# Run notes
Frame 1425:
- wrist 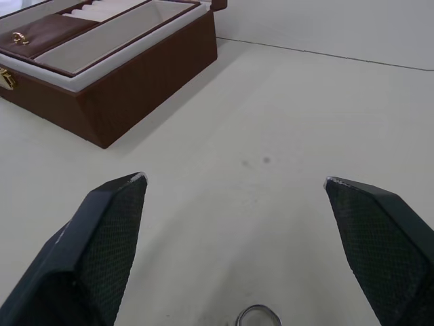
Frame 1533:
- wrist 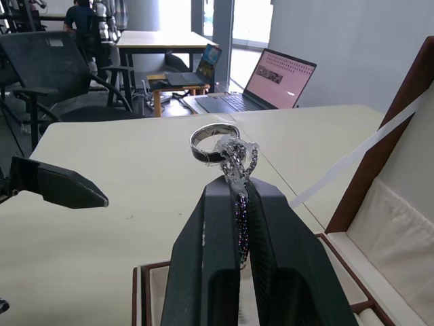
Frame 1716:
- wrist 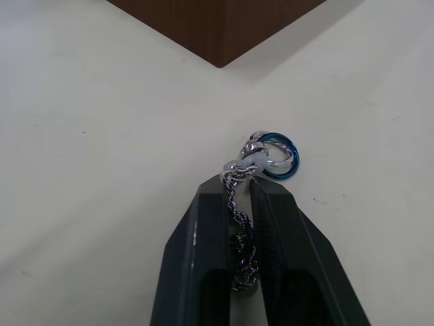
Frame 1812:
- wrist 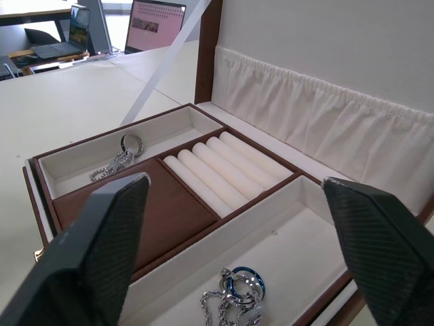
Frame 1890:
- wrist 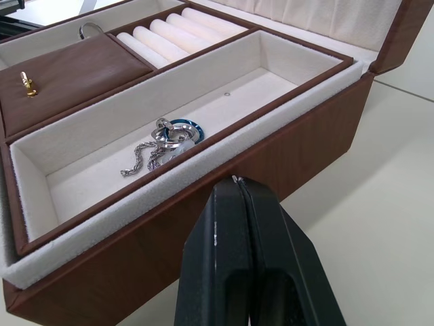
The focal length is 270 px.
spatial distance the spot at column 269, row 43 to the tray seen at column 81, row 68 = 4 inches.
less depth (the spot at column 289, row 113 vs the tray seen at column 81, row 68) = The spot at column 289, row 113.
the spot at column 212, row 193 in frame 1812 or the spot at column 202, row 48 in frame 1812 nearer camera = The spot at column 212, row 193 in frame 1812.
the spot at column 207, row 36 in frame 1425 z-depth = 11 inches.
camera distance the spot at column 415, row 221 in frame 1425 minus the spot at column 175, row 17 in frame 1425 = -7 inches.
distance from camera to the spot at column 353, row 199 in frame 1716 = 4 inches.
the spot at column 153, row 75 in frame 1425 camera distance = 9 inches.
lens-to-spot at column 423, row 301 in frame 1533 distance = 7 inches.
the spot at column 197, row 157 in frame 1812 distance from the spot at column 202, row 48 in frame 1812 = 5 inches.
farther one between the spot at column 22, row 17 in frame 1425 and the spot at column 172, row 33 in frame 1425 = The spot at column 22, row 17 in frame 1425.
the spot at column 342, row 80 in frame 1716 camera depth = 5 inches.
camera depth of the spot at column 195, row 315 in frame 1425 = 5 inches.
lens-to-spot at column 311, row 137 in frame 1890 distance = 5 inches.
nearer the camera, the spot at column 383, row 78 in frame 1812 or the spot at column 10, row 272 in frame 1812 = The spot at column 383, row 78 in frame 1812.
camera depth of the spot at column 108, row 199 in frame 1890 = 3 inches.
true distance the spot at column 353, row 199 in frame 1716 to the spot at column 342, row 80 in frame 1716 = 3 inches.
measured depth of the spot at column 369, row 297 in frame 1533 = 7 inches.
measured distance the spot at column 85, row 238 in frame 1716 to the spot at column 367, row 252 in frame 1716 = 4 inches.
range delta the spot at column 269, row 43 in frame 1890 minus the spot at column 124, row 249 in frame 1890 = 3 inches.
